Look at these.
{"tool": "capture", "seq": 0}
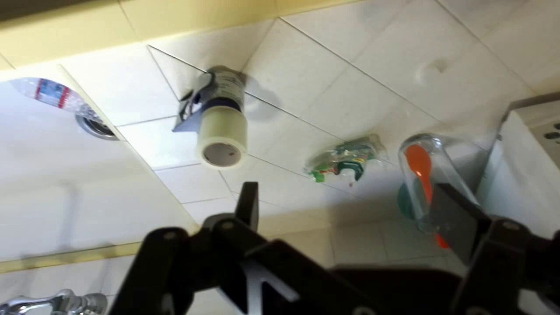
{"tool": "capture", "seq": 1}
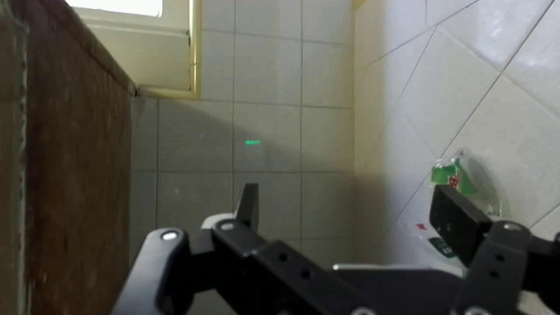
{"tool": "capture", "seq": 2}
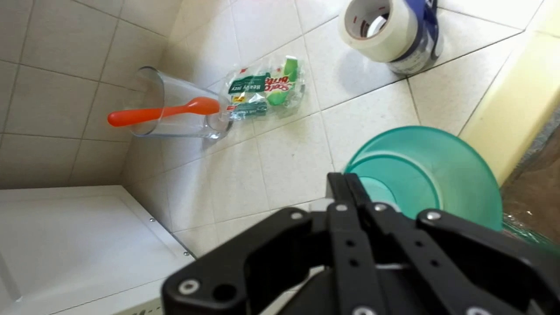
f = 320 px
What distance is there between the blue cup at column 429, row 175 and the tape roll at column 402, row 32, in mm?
145
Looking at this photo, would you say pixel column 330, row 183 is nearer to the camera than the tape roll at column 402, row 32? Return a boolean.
True
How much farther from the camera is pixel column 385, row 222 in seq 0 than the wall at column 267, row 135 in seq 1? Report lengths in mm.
214
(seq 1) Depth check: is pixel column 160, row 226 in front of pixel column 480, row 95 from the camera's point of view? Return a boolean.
False
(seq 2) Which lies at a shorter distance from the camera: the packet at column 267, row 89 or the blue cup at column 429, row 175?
blue cup
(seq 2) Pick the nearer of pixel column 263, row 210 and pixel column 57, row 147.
pixel column 263, row 210
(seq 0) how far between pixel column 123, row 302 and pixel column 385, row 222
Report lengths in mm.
701
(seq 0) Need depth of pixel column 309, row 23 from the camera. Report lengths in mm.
358
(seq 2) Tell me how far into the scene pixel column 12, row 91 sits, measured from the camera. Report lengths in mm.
460
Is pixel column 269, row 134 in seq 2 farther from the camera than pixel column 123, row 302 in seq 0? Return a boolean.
True
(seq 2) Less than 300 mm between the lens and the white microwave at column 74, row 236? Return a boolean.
False
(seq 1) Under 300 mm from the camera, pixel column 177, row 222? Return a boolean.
False
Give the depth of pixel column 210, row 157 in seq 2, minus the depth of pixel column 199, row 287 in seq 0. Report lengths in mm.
402
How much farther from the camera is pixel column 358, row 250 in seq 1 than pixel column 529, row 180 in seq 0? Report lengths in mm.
88
